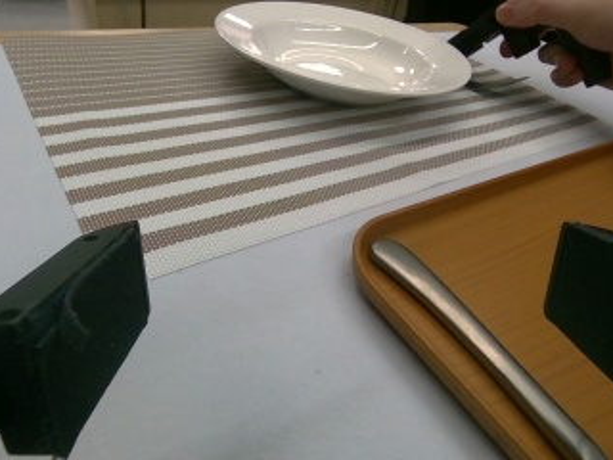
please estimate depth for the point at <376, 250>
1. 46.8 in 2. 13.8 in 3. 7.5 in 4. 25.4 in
3
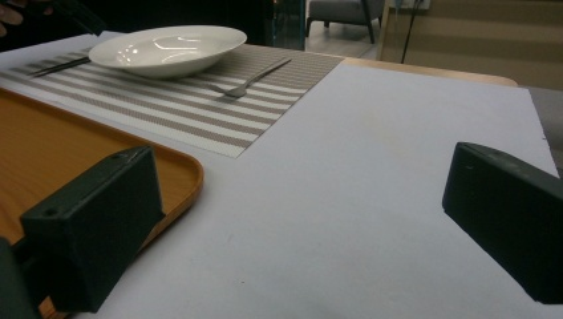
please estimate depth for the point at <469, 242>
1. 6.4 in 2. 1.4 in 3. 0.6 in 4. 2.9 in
1
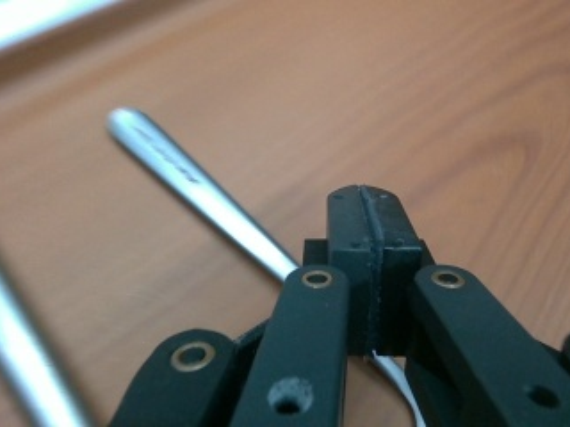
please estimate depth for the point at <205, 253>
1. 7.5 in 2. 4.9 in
2
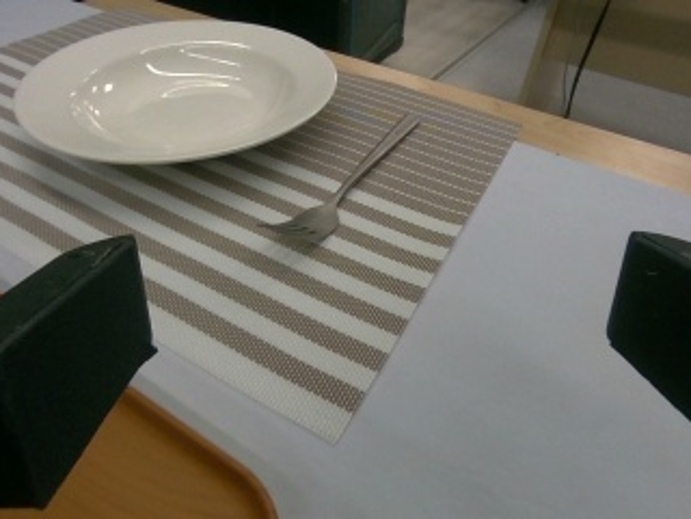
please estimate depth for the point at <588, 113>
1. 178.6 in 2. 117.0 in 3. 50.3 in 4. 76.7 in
4
